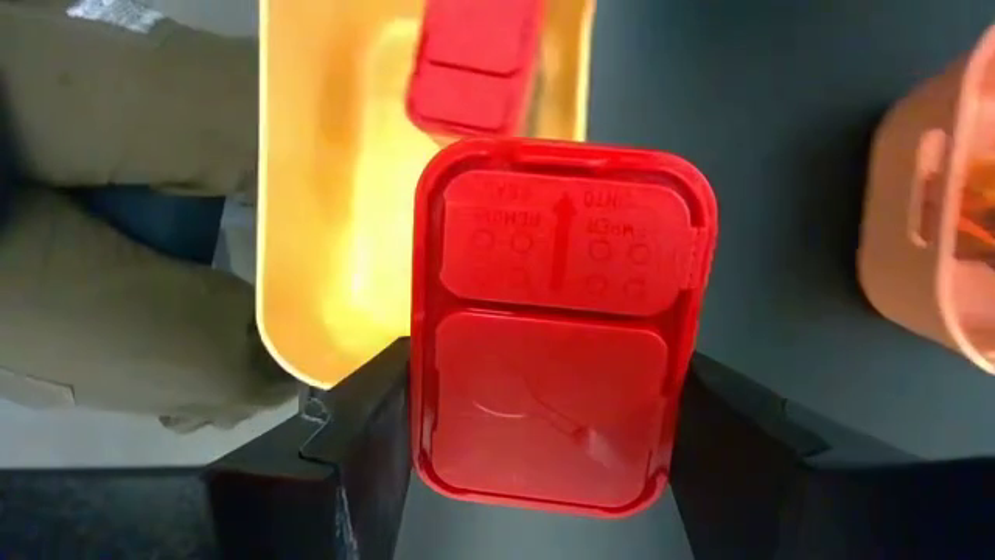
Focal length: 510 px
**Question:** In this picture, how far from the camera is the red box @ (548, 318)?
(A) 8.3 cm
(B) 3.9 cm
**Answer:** (A) 8.3 cm

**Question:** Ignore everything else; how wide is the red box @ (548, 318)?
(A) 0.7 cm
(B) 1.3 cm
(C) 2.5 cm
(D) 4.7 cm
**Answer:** (D) 4.7 cm

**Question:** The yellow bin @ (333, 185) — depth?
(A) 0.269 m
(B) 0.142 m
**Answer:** (A) 0.269 m

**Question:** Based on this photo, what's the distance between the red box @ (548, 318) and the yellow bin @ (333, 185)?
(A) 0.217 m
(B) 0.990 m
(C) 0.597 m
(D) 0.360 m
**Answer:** (A) 0.217 m

